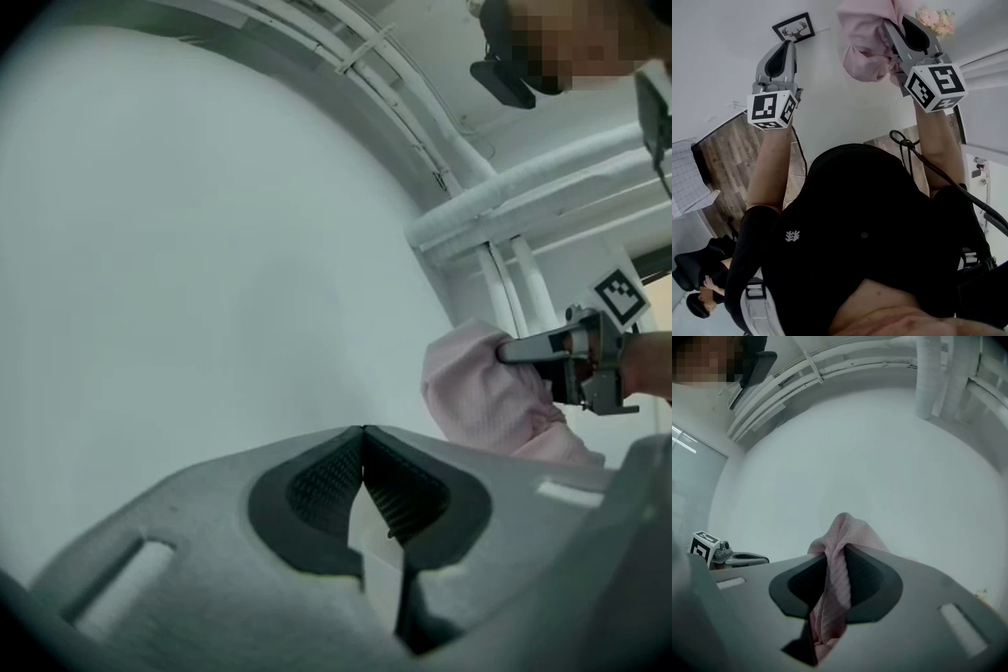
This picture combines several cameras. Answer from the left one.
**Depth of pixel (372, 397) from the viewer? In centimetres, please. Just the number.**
48.6

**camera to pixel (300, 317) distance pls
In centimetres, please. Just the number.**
41.5

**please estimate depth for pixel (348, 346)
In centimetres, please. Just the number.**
48.0

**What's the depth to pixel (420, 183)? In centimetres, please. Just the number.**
130.1

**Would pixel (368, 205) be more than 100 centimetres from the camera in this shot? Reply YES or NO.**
NO

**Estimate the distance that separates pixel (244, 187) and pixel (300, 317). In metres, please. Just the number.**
0.341

